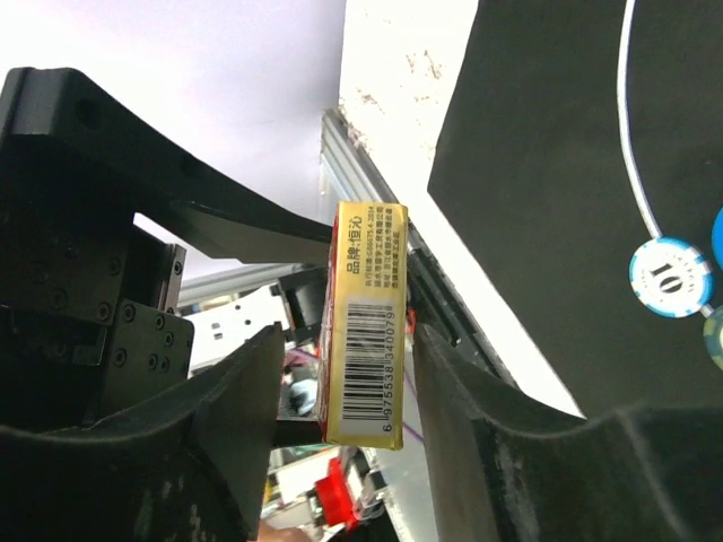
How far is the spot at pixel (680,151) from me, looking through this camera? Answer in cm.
The depth is 19.9 cm.
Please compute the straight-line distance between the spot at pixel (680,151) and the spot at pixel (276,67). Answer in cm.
Close to 49.4 cm.
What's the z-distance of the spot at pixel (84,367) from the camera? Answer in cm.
About 13.7 cm.
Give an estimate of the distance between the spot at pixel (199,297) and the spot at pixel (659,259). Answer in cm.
About 69.5 cm.
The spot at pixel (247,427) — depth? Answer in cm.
9.9 cm from the camera.
